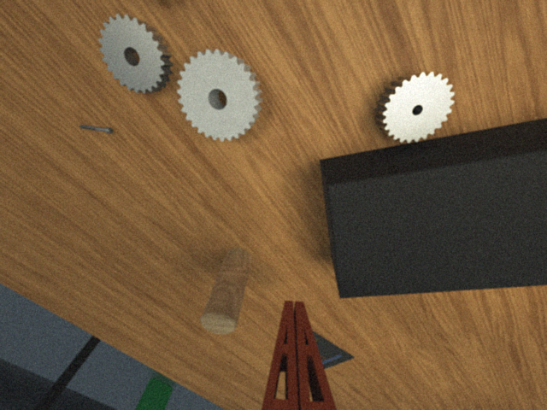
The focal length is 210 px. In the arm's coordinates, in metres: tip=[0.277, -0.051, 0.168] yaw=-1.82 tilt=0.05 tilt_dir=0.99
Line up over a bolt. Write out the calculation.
Bolt: pixel (97, 128)
Where the gripper would land: (293, 221)
Error right in the picture ≈ -0.147 m
Error up in the picture ≈ 0.072 m
Picture right, in the arm's axes = (cos(yaw), sin(yaw)) = (cos(-1.82), sin(-1.82)) = (-0.247, -0.969)
Picture up, in the arm's axes = (-sin(yaw), cos(yaw)) = (0.969, -0.247)
Move = error right × picture right + error up × picture up = -0.147 × (-0.247, -0.969) + 0.072 × (0.969, -0.247) = (0.106, 0.125) m
Target = tip + move = (0.277, -0.051) + (0.106, 0.125) = (0.383, 0.074) m
Length of the move = √(0.106² + 0.125²) = 0.164 m
Lined up to begin with (within 0.02 m)? 0.164 ≥ 0.02, so no
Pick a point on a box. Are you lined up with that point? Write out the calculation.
Box: pixel (440, 213)
Where the gripper would land: (293, 221)
Error right in the picture ≈ 0.080 m
Error up in the picture ≈ 0.043 m
Picture right, in the arm's axes = (cos(yaw), sin(yaw)) = (cos(-1.82), sin(-1.82)) = (-0.247, -0.969)
Picture up, in the arm's axes = (-sin(yaw), cos(yaw)) = (0.969, -0.247)
Move = error right × picture right + error up × picture up = 0.080 × (-0.247, -0.969) + 0.043 × (0.969, -0.247) = (0.022, -0.088) m
Target = tip + move = (0.277, -0.051) + (0.022, -0.088) = (0.299, -0.139) m
Length of the move = √(0.022² + (-0.088)²) = 0.091 m
Lined up (within 0.02 m)? 0.091 ≥ 0.02, so no
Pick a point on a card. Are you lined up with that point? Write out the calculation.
Card: pixel (331, 352)
Where the gripper would land: (293, 221)
Error right in the picture ≈ 0.065 m
Error up in the picture ≈ -0.207 m
Picture right, in the arm's axes = (cos(yaw), sin(yaw)) = (cos(-1.82), sin(-1.82)) = (-0.247, -0.969)
Picture up, in the arm's axes = (-sin(yaw), cos(yaw)) = (0.969, -0.247)
Move = error right × picture right + error up × picture up = 0.065 × (-0.247, -0.969) + (-0.207) × (0.969, -0.247) = (-0.217, -0.012) m
Target = tip + move = (0.277, -0.051) + (-0.217, -0.012) = (0.060, -0.063) m
Length of the move = √((-0.217)² + (-0.012)²) = 0.217 m
Lined up (within 0.02 m)? 0.217 ≥ 0.02, so no
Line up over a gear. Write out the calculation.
Gear: pixel (207, 98)
Where the gripper would land: (293, 221)
Error right in the picture ≈ -0.057 m
Error up in the picture ≈ 0.095 m
Picture right, in the arm's axes = (cos(yaw), sin(yaw)) = (cos(-1.82), sin(-1.82)) = (-0.247, -0.969)
Picture up, in the arm's axes = (-sin(yaw), cos(yaw)) = (0.969, -0.247)
Move = error right × picture right + error up × picture up = -0.057 × (-0.247, -0.969) + 0.095 × (0.969, -0.247) = (0.106, 0.032) m
Target = tip + move = (0.277, -0.051) + (0.106, 0.032) = (0.383, -0.019) m
Length of the move = √(0.106² + 0.032²) = 0.111 m
Lined up to begin with (within 0.02 m)? 0.111 ≥ 0.02, so no
